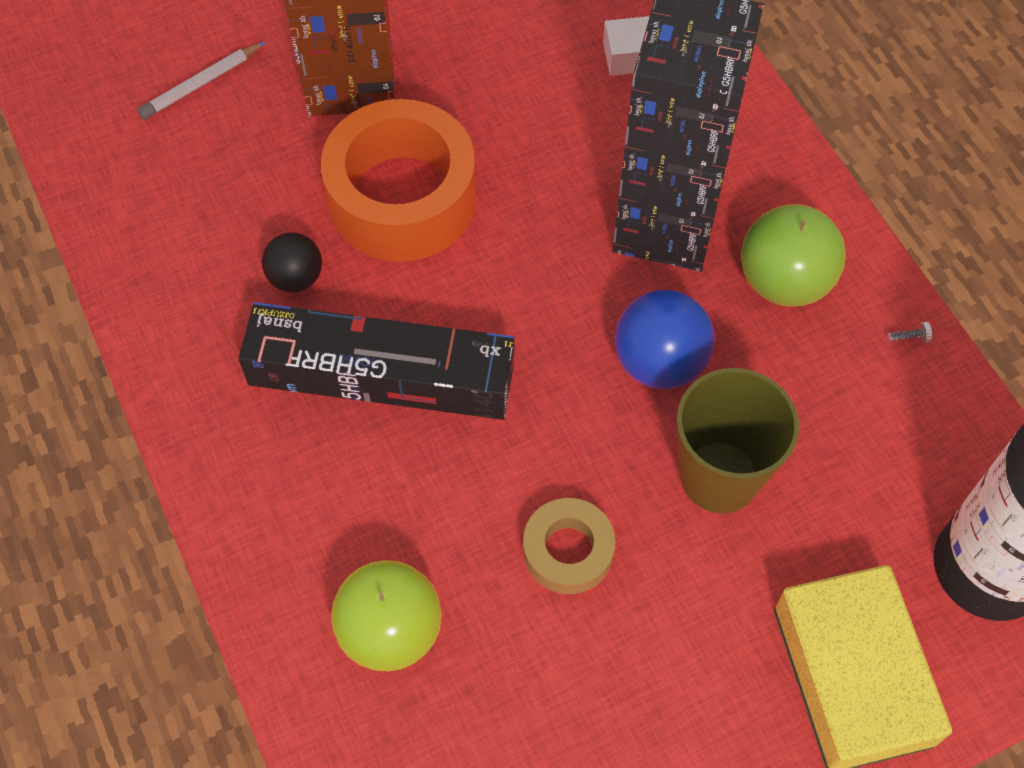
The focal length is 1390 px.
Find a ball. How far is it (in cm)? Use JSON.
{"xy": [664, 339], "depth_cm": 91.9}
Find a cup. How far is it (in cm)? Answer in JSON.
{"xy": [733, 437], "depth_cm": 94.2}
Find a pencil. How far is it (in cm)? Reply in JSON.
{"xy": [196, 81], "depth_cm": 108.6}
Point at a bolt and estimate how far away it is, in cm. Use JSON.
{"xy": [917, 333], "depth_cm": 98.4}
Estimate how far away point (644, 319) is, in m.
0.926
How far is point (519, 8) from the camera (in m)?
1.131
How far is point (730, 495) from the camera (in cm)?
88.8
